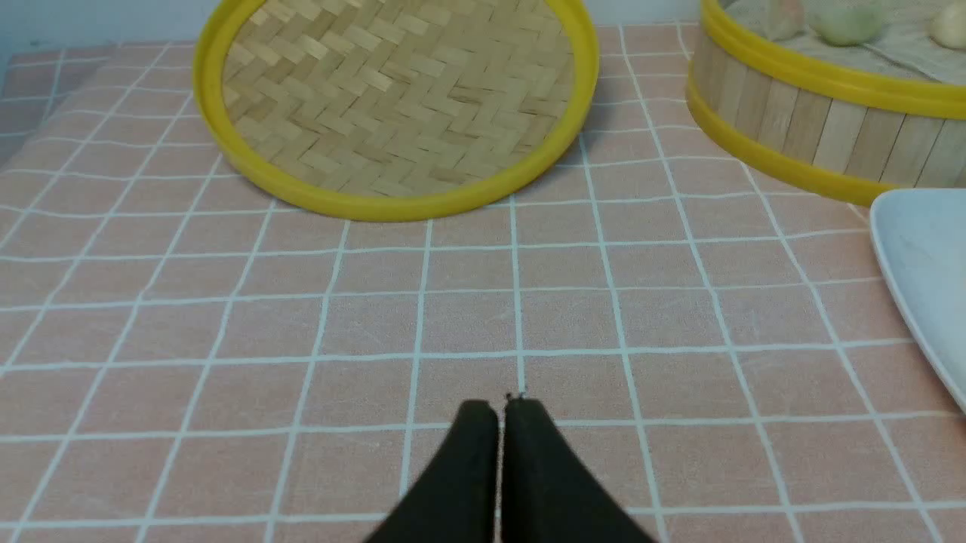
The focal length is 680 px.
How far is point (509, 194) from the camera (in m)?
0.41
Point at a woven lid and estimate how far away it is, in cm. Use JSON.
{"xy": [392, 105], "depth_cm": 46.0}
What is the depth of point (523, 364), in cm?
30.9
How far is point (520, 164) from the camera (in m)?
0.41
